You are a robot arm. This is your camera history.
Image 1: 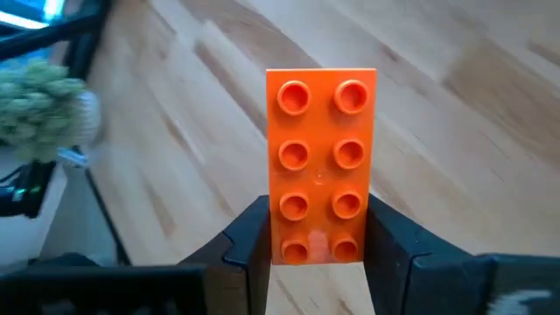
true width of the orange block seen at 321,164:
3.1 cm
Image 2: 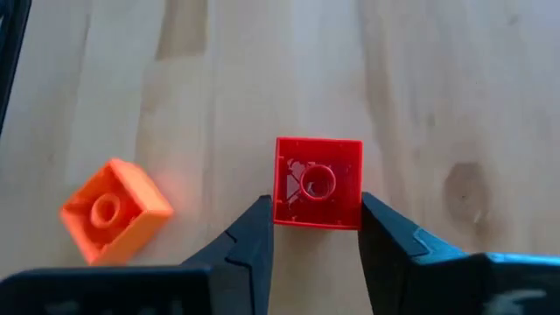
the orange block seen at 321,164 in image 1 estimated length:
6.1 cm
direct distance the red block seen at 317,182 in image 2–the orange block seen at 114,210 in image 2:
8.9 cm
